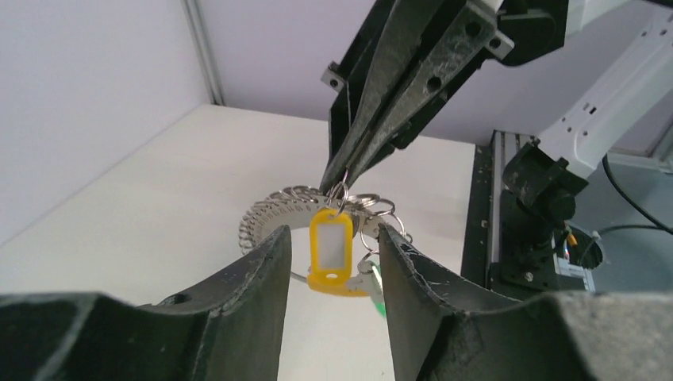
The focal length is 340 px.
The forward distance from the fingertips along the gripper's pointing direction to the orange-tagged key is 1.5 centimetres.
